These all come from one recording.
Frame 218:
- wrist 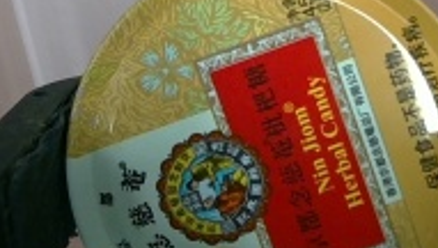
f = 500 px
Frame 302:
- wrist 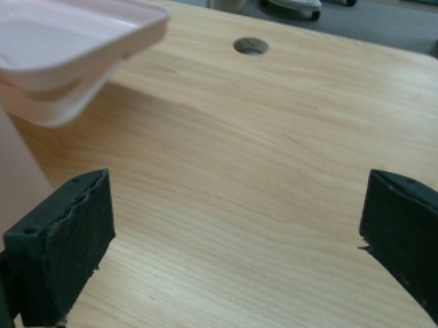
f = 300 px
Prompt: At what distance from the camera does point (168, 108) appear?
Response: The photo places point (168, 108) at a depth of 13.0 inches.

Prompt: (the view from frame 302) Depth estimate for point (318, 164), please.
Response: The camera is separated from point (318, 164) by 11.3 inches.

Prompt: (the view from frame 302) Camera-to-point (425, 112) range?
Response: The estimated depth of point (425, 112) from the camera is 13.7 inches.

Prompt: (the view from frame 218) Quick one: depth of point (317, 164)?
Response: Looking through the camera, point (317, 164) is about 3.1 inches away.

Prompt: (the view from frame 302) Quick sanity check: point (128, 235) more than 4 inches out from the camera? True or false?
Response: True

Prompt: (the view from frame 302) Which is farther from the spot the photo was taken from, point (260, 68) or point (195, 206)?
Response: Comparing how far point (260, 68) and point (195, 206) are from the camera, the farther is point (260, 68).

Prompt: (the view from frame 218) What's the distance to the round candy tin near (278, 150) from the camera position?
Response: The photo places the round candy tin near (278, 150) at a depth of 3.1 inches.

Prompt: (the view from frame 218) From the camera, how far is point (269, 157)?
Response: Relative to the camera, point (269, 157) sits at a depth of 3.1 inches.

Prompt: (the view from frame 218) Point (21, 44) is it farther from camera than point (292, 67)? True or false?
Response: True

